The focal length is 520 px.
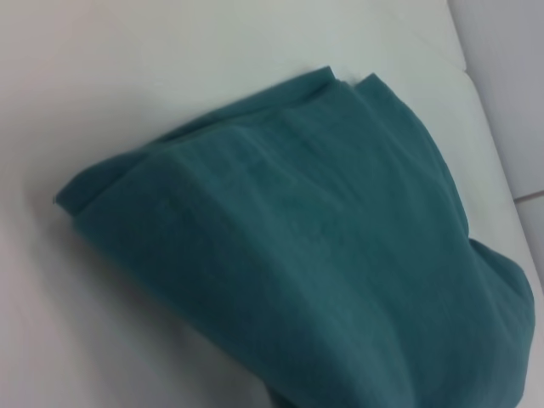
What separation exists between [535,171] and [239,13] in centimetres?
50.3

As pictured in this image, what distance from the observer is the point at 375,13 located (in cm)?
47.2

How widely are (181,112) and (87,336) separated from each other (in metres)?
0.106

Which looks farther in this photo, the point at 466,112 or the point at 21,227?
the point at 466,112

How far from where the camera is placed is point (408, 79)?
1.601 ft

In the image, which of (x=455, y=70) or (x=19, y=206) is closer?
(x=19, y=206)

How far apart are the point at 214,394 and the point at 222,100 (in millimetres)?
136

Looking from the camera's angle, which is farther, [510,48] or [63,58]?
[510,48]

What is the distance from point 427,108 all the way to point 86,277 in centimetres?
41.6

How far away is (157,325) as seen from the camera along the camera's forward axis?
0.182 m

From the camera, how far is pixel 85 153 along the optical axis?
0.182m

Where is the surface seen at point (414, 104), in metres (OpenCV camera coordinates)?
(0.136, -0.094, 0.478)

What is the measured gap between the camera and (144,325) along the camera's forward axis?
7.01 inches

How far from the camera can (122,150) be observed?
195 mm

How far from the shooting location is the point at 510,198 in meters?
0.647

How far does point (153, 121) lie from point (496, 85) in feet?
1.957

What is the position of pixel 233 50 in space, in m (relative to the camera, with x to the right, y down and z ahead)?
(-0.017, -0.082, 0.274)

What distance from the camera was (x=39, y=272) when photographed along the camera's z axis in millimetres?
156

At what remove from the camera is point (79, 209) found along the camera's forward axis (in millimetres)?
167

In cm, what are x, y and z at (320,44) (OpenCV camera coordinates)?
(3.8, -11.3, 36.1)

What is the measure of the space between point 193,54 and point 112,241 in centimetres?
11.6
